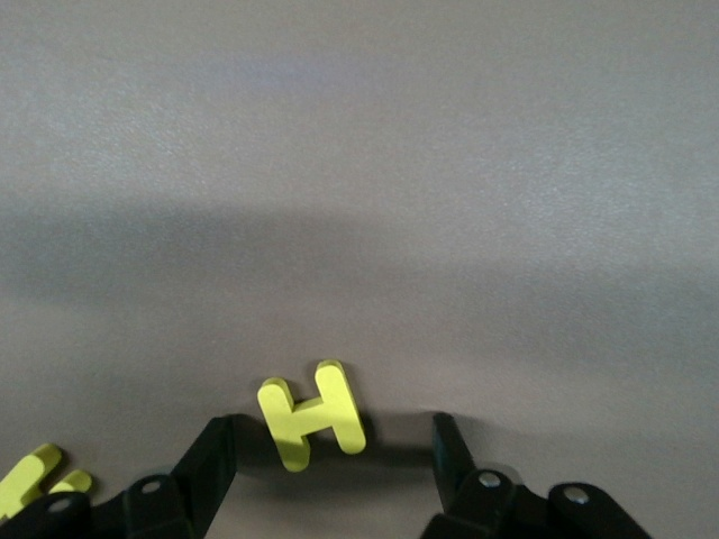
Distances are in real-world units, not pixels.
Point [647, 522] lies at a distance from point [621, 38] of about sixteen centimetres.
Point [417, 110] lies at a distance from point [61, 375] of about fifteen centimetres.
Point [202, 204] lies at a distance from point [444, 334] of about nine centimetres.
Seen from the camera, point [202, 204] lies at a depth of fourteen centimetres.
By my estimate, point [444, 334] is fifteen centimetres from the camera.
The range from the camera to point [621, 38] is fourteen centimetres.
